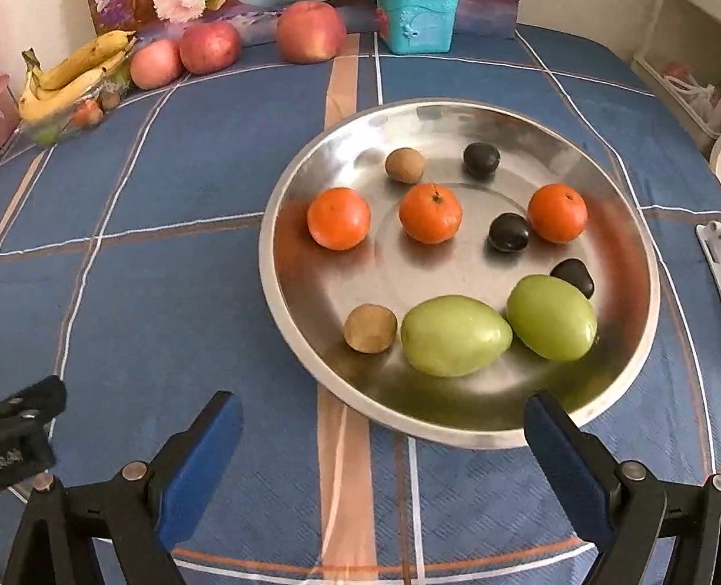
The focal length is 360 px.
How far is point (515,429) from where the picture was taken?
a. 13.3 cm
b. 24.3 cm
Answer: a
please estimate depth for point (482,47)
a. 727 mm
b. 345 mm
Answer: b
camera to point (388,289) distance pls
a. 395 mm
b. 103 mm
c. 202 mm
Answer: c
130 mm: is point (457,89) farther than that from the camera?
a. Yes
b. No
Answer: a
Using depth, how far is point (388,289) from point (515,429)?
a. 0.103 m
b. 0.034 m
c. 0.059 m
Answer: a
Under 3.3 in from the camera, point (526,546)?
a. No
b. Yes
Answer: a
